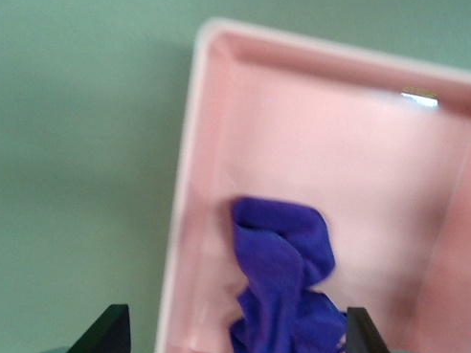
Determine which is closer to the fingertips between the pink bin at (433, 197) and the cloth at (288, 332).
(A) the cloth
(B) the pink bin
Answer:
A
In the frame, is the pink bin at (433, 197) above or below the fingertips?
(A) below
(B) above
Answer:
B
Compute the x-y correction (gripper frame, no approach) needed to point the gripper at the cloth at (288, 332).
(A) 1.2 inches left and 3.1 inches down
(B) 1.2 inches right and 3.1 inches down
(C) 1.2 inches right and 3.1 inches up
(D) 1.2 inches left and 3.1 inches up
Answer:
B
